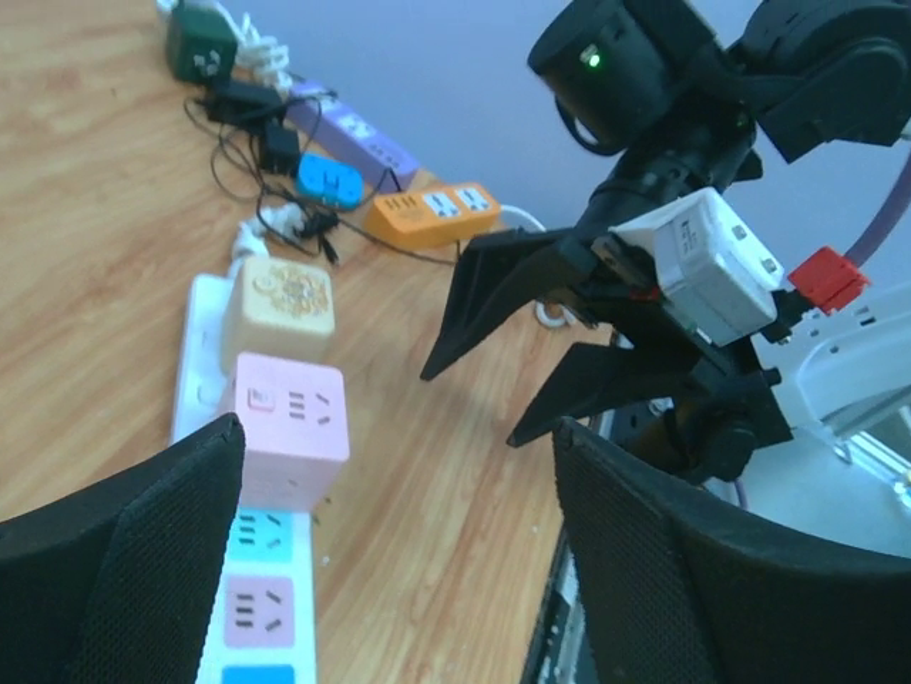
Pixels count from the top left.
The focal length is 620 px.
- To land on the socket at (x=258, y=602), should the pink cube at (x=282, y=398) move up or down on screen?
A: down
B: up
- A: down
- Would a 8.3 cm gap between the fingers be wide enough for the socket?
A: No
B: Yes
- B: Yes
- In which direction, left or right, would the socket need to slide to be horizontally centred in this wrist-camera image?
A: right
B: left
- A: right
